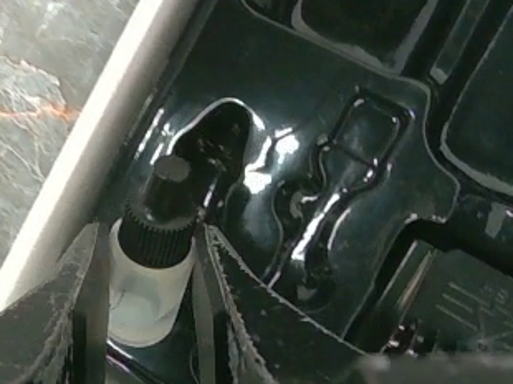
Q1. For the black cap @ column 156, row 232, is its width over 3.5 centimeters? Answer yes or no.
A1. no

